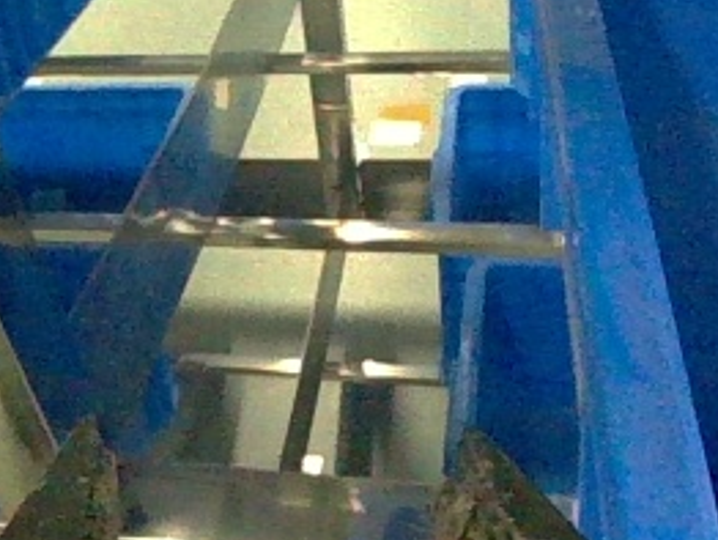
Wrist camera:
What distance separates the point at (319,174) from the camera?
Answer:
124.9 cm
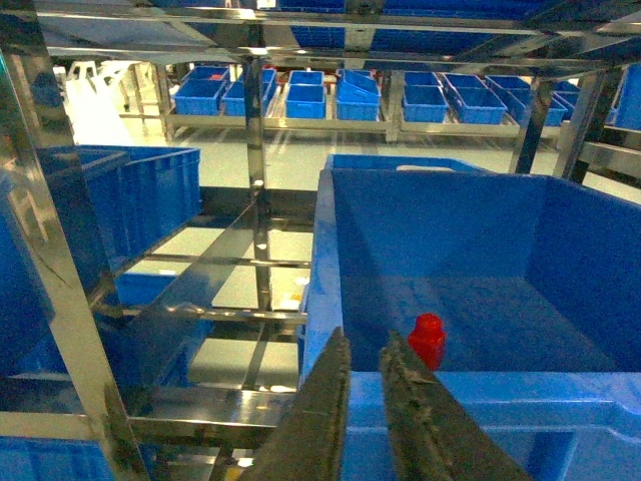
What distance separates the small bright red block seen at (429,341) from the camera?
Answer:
39.8 cm
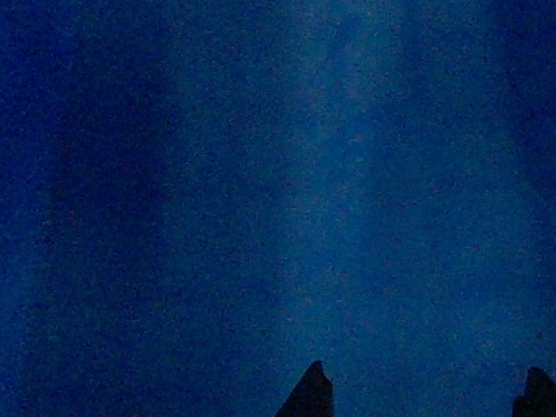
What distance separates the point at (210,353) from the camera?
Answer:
20.3 cm
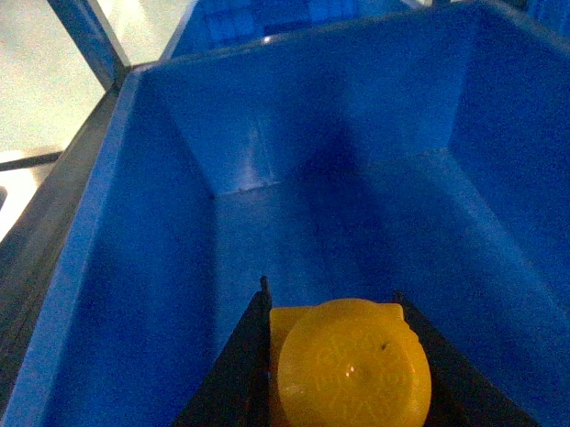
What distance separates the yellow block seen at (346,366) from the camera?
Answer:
6.3 cm
